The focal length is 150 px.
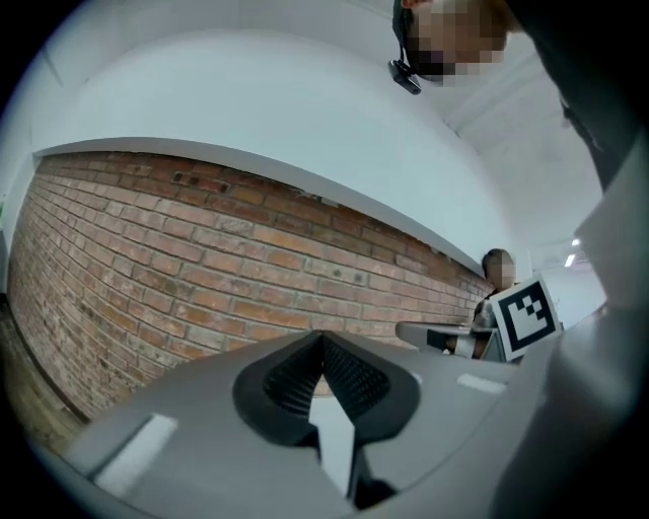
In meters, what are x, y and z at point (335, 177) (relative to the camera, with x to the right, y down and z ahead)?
(0.031, -0.224, 0.397)

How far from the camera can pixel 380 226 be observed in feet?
1.966

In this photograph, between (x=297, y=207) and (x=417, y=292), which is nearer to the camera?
(x=297, y=207)

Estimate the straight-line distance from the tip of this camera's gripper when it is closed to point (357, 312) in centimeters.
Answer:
43.9

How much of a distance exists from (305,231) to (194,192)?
1.315 feet

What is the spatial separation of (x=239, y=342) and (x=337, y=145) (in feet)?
2.172

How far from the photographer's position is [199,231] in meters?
0.386

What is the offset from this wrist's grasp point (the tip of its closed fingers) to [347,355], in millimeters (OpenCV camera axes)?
(5, 2, -31)

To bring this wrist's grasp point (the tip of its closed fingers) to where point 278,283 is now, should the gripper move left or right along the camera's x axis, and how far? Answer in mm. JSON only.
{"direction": "left", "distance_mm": 144}

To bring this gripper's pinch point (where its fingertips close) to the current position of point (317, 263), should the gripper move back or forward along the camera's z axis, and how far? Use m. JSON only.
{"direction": "forward", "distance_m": 0.383}

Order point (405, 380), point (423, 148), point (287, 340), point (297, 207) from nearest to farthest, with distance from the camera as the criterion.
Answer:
1. point (405, 380)
2. point (287, 340)
3. point (297, 207)
4. point (423, 148)

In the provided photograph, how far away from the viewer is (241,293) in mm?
405

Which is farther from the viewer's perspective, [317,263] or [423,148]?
[423,148]

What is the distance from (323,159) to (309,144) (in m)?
0.065

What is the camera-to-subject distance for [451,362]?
5.0 centimetres

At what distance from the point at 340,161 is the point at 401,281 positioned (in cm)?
50.7

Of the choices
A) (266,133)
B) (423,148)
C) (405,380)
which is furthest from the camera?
(423,148)

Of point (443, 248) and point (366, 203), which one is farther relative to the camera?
point (443, 248)

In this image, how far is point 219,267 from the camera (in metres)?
0.395

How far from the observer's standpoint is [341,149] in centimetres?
41.8

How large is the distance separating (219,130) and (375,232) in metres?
0.626

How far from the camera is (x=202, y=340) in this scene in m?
0.344

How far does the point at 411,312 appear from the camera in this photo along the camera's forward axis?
1.964 ft

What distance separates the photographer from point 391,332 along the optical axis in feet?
1.809

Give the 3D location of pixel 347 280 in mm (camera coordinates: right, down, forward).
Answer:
(80, 75, 518)

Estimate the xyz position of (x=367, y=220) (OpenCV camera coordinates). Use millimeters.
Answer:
(171, -150, 581)

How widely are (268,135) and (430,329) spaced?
21.55 inches
